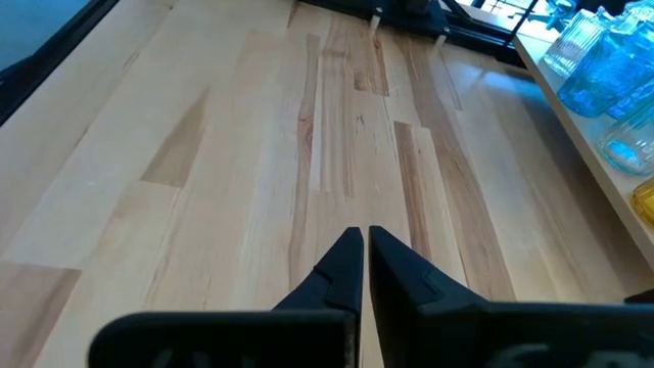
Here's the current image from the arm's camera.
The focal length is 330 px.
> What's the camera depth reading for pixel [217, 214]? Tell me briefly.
Pixel [217, 214] sits about 241 mm away.
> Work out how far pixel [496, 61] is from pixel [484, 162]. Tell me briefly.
~261 mm
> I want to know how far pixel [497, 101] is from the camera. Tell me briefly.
Depth: 454 mm.
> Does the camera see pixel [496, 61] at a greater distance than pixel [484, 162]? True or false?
true
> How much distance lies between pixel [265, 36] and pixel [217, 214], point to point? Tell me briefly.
About 255 mm apart.
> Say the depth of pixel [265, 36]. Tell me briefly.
About 398 mm from the camera.
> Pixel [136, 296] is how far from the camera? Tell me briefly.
About 195 mm from the camera.
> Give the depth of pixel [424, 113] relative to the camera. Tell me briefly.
Roughly 389 mm from the viewpoint.
